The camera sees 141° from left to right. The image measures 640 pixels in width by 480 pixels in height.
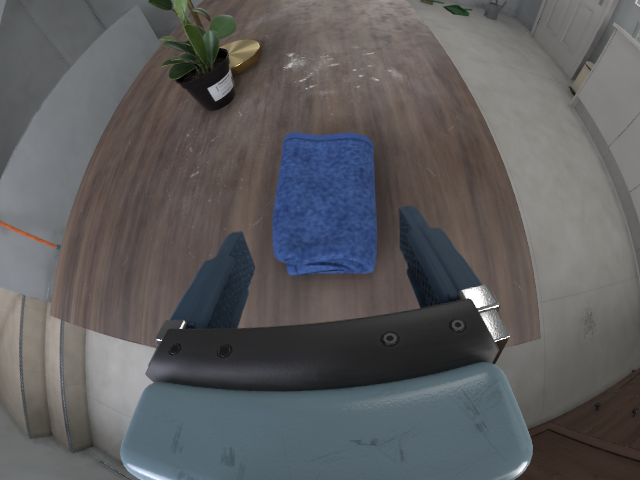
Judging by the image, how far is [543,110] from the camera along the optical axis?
1220 millimetres

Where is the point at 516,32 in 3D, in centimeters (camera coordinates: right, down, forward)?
(223.9, -236.4, 164.9)

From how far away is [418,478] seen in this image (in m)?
0.028

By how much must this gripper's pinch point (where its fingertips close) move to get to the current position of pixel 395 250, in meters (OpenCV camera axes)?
(0.079, 0.012, 0.116)

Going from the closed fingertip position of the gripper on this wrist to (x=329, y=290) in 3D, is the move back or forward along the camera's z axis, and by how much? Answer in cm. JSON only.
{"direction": "forward", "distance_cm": 11.0}

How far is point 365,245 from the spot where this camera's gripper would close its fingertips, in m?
0.089

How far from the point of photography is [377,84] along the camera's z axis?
0.361 m

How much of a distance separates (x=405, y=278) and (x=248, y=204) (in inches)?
7.97

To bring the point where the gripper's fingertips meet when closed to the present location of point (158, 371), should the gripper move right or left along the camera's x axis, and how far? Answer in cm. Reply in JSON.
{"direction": "left", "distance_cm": 4.7}

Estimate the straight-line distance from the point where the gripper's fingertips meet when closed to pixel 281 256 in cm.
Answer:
7.8

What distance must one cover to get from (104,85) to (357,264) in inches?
96.91

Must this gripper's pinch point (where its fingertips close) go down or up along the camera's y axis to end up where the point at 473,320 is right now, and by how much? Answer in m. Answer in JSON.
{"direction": "down", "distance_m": 0.021}

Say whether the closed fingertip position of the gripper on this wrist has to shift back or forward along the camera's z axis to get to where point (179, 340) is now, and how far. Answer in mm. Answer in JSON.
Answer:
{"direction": "back", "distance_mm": 86}

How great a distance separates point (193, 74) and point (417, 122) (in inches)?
14.32

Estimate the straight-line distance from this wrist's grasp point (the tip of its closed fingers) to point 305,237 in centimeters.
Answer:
8.2

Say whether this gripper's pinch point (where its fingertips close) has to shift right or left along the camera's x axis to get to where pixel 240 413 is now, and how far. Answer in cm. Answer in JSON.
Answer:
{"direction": "left", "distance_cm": 1.8}

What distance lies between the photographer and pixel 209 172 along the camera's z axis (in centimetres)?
33.6

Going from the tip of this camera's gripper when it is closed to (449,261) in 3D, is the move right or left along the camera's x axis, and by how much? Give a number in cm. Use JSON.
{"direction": "right", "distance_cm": 4.9}

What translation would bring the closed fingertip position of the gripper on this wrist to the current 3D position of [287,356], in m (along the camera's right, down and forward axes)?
(-0.009, 0.029, -0.095)

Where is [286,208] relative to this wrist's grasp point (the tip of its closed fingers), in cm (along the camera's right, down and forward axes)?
(-3.2, -2.9, 8.5)
